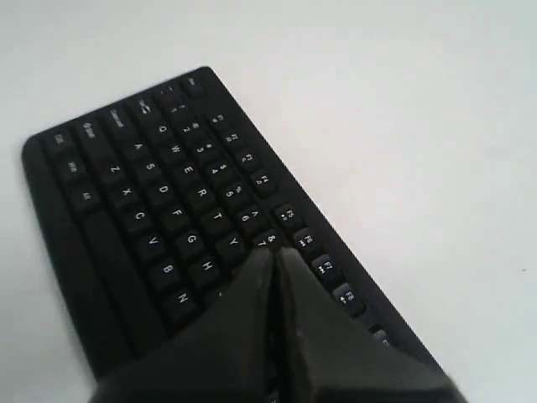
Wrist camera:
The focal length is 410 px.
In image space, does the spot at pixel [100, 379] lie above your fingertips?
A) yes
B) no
B)

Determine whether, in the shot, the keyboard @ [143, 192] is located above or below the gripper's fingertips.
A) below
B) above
B)

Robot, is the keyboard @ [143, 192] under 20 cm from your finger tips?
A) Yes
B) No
A)

